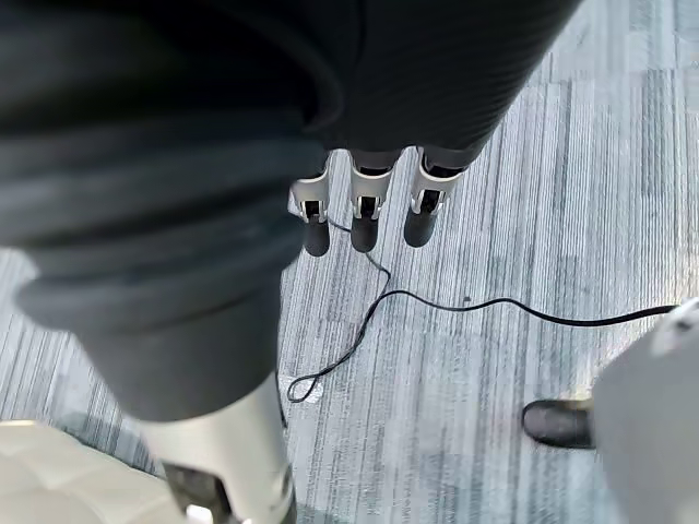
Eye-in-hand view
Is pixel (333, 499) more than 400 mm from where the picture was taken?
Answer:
yes
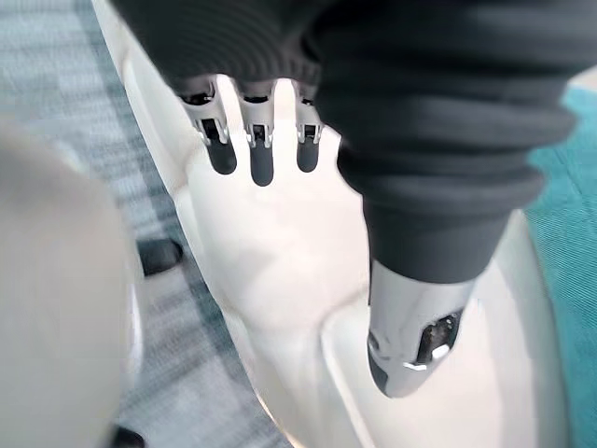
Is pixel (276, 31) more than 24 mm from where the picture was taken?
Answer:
yes
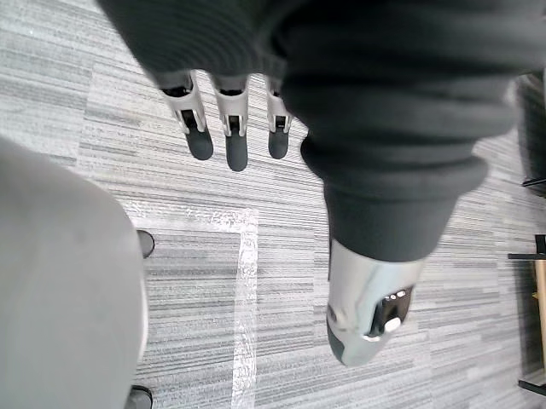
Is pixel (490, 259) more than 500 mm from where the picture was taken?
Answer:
yes
